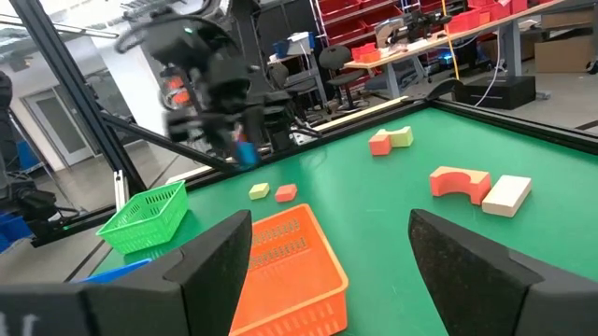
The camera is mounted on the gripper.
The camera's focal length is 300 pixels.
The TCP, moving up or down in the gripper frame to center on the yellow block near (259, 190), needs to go 6.8 inches down.
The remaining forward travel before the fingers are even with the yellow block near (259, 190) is 15.7 inches.
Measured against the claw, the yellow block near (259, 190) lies left.
